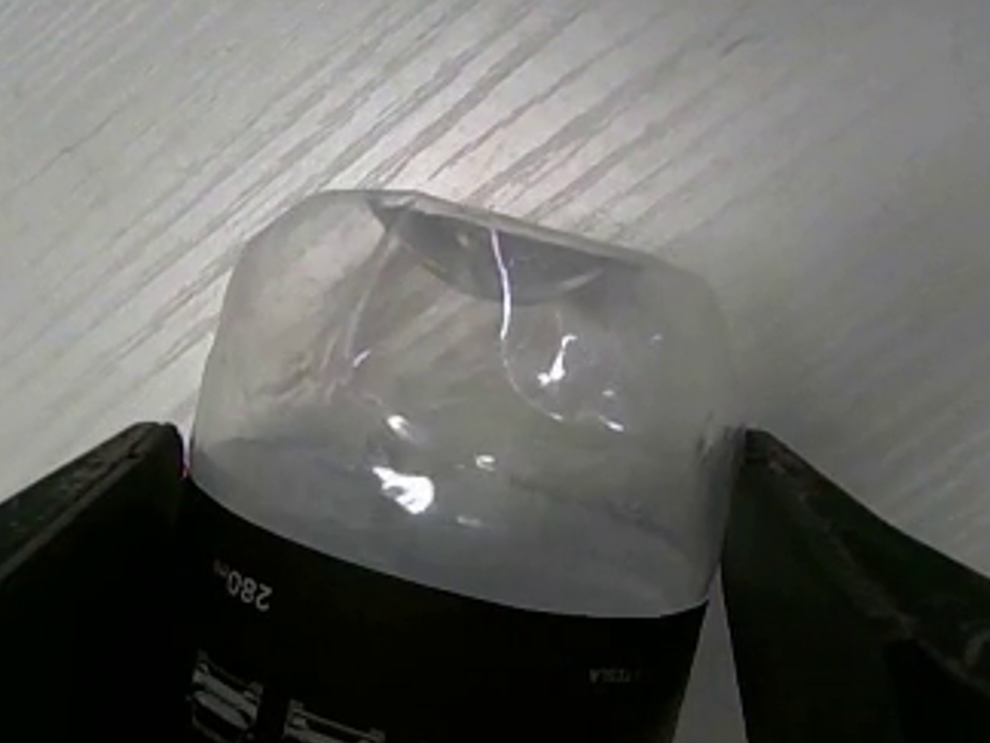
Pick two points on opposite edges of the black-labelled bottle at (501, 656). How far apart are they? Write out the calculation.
True size ~ 5.3 cm
Edges: (182, 601), (682, 688)
Apparent size = sqrt((682 - 182)**2 + (688 - 601)**2) = 508 px
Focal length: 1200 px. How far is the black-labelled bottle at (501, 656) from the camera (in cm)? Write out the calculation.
Distance = focal length * true size / apparent size = 1200 * 5.3 / 508 = 12.5 cm
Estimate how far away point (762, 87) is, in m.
0.163
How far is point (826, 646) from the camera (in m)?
0.095
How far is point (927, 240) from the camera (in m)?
0.161
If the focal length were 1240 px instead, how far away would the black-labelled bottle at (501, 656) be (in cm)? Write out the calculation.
Distance = focal length * true size / apparent size = 1240 * 5.3 / 508 = 12.9 cm
